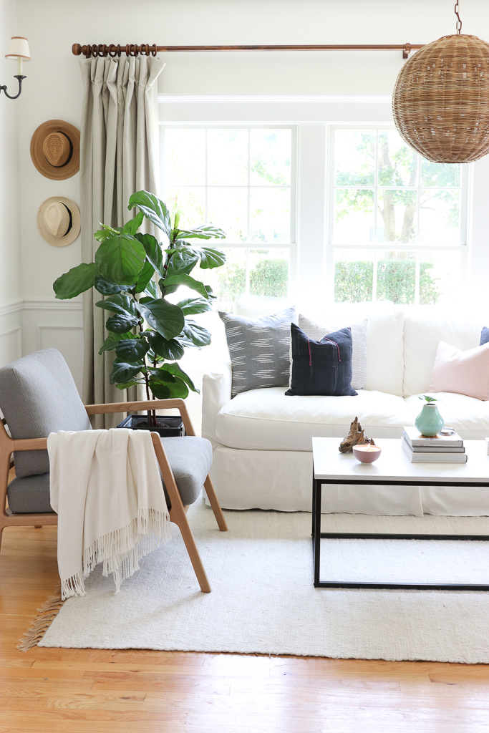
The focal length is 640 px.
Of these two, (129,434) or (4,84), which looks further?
(4,84)

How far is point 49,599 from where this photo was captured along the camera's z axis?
241 cm

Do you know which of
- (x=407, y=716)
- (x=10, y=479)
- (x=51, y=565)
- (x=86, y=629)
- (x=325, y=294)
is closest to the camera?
(x=407, y=716)

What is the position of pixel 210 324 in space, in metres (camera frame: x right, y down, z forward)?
(-0.23, -0.28, 4.27)

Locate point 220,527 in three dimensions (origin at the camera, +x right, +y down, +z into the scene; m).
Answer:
(-0.11, 0.75, 2.97)

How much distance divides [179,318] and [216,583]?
1.20 meters

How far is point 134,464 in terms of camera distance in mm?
2373

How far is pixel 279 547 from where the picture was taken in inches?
110

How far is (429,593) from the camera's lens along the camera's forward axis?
2436mm

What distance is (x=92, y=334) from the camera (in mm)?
4062

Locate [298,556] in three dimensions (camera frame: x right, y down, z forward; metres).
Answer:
(0.23, 0.81, 2.72)

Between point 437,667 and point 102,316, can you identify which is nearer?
point 437,667

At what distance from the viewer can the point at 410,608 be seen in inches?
91.7

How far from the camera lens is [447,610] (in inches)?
91.1

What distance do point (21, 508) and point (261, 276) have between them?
2.39 m

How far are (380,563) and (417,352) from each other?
1.50 meters

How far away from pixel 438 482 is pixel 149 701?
4.07 feet

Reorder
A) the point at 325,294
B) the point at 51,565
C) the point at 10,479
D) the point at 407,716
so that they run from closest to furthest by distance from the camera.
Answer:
the point at 407,716, the point at 51,565, the point at 10,479, the point at 325,294

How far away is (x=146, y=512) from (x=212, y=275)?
2271 millimetres

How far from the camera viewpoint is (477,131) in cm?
215

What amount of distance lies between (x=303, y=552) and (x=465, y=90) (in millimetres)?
1890

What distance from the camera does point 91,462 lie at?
237cm

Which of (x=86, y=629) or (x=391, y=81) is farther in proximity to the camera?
(x=391, y=81)
